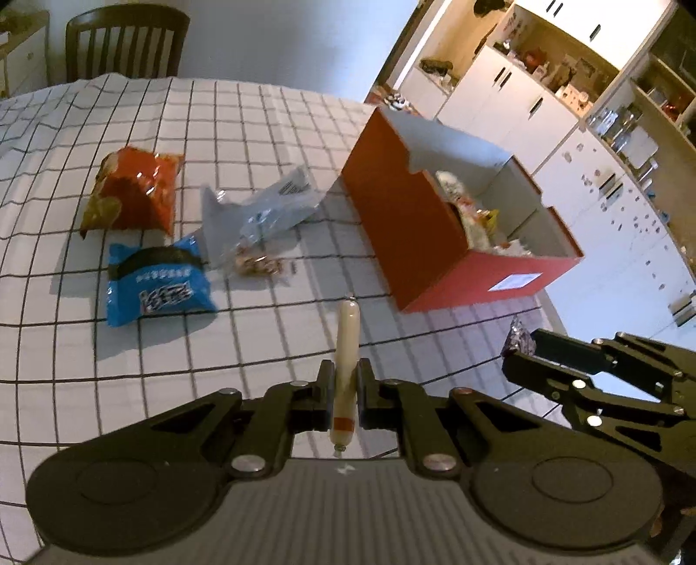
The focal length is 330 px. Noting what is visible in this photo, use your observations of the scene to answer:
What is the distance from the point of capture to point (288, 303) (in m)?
0.28

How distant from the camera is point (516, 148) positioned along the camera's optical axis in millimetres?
1774

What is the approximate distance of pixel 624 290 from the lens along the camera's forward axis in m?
1.30

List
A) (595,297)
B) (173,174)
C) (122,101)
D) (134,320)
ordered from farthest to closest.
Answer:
(595,297)
(122,101)
(173,174)
(134,320)

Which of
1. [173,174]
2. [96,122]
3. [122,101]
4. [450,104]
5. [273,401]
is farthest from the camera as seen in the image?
[450,104]

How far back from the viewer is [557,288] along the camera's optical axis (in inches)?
66.61

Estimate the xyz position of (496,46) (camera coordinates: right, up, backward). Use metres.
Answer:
(1.149, 1.847, -1.743)

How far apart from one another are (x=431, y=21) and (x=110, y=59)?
8.570ft

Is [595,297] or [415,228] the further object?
[595,297]

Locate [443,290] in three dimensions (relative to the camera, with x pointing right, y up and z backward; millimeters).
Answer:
(92, 0, -294)

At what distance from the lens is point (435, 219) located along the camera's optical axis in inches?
10.43

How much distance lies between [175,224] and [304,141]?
0.23m

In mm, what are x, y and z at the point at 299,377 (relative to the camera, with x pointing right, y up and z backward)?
(-35, -67, -244)

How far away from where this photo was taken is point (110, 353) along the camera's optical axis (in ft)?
0.62

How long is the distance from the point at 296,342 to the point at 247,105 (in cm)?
36.9

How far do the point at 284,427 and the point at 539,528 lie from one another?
63 millimetres

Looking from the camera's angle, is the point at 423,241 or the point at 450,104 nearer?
the point at 423,241

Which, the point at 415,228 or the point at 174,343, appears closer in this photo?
the point at 174,343

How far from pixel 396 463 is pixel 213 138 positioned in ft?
1.33

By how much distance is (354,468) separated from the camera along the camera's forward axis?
5.8 cm

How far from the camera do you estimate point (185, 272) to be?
220mm

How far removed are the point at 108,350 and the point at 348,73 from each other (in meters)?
1.28

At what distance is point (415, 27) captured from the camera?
2186 millimetres
